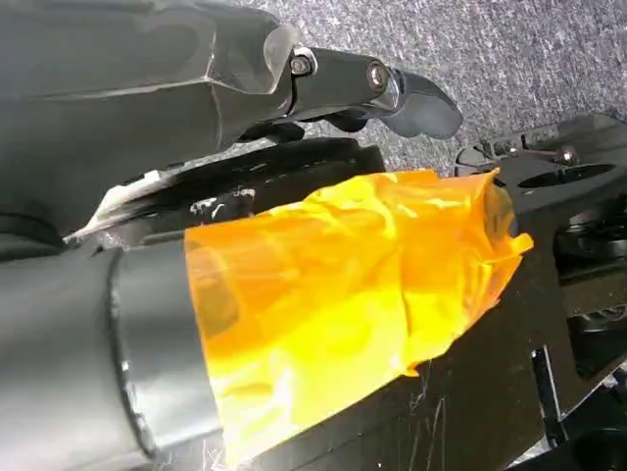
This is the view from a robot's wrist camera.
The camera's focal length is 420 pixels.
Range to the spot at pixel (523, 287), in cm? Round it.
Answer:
12 cm.
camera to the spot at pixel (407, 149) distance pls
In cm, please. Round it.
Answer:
51 cm.
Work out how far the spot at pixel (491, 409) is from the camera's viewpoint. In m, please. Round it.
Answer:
0.12 m.
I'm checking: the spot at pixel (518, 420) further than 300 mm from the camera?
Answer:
No.
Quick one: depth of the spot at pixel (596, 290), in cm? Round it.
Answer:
13 cm.
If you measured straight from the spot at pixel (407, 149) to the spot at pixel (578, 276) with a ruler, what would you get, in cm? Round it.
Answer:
40 cm.
